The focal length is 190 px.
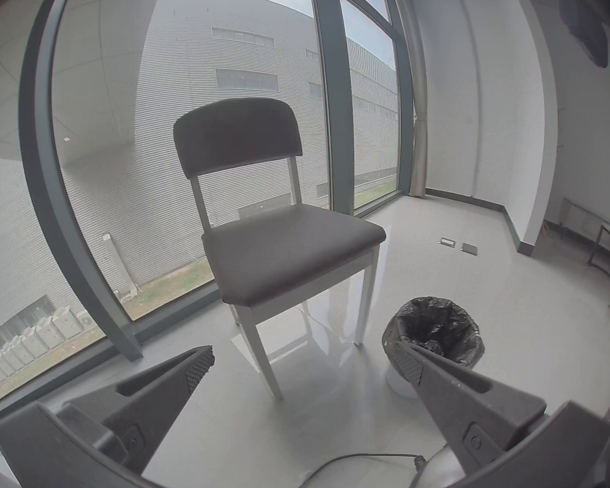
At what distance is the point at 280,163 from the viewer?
105.0 cm

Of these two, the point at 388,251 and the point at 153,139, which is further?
the point at 388,251

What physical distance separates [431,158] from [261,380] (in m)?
2.947

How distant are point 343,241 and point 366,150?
1.626m

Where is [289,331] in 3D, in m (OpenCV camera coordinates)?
(-0.060, 0.337, 0.706)

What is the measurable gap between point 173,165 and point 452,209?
2548 millimetres

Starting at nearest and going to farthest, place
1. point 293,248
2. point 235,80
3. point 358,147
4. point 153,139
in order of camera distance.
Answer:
1. point 293,248
2. point 153,139
3. point 235,80
4. point 358,147

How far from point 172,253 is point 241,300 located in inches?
27.47

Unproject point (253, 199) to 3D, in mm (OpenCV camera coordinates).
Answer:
(-268, -234, 983)

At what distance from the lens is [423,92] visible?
173.8 centimetres

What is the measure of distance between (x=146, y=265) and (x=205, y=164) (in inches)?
21.48

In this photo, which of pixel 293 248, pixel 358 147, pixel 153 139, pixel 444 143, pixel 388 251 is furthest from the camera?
pixel 444 143

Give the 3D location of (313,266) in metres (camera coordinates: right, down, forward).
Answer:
(0.015, 0.038, 0.325)

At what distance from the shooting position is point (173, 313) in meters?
0.718

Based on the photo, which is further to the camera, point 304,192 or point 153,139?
point 304,192

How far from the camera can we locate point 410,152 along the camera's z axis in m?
2.150

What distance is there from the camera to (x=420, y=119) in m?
1.917

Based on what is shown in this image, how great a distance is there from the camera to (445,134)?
1960 mm

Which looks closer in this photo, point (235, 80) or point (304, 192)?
point (235, 80)

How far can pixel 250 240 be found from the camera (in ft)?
1.370

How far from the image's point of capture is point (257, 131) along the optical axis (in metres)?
0.529

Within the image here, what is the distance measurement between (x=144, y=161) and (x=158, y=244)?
34.4 centimetres

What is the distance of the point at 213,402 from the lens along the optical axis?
447 millimetres
